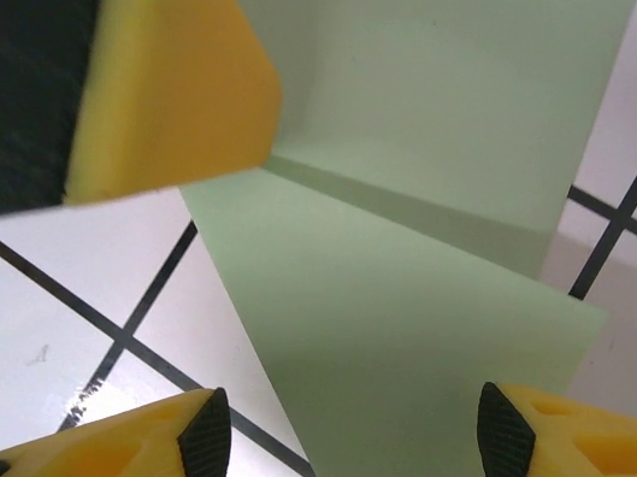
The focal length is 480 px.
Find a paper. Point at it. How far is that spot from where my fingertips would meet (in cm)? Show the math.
Where the fingertips would meet: pixel (354, 413), depth ≈ 9.3 cm
Paper: pixel (381, 328), depth ≈ 12.8 cm
Forward = object depth - fingertip depth = 12.8 - 9.3 = 3.5 cm
Right of the fingertips ≈ 0.8 cm
Down from the fingertips ≈ -1.0 cm
Total distance = sqrt(forward^2 + right^2 + down^2) = sqrt(3.5^2 + 0.8^2 + (-1.0)^2) = 3.7 cm
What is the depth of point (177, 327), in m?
0.135
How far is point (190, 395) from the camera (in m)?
0.086
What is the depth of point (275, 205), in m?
0.136
